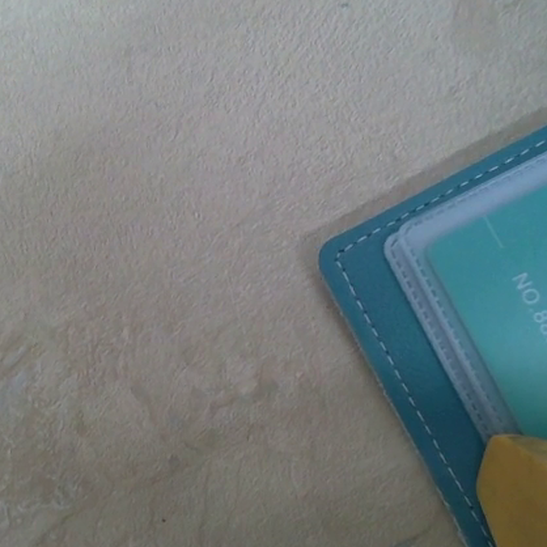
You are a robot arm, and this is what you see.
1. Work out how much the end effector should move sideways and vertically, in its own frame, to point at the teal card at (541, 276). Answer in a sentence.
To line the gripper up with the teal card at (541, 276) in its own frame, it should move 57 mm right and 32 mm up.
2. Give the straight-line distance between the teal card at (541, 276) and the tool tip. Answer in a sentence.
The teal card at (541, 276) is located 67 mm from the end effector's fingertips.
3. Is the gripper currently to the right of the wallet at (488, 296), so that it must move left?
No.
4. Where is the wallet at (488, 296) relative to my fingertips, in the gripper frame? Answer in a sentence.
The TCP reaches the wallet at (488, 296) after a tool-frame translation of 49 mm right, 27 mm up and 14 mm forward.
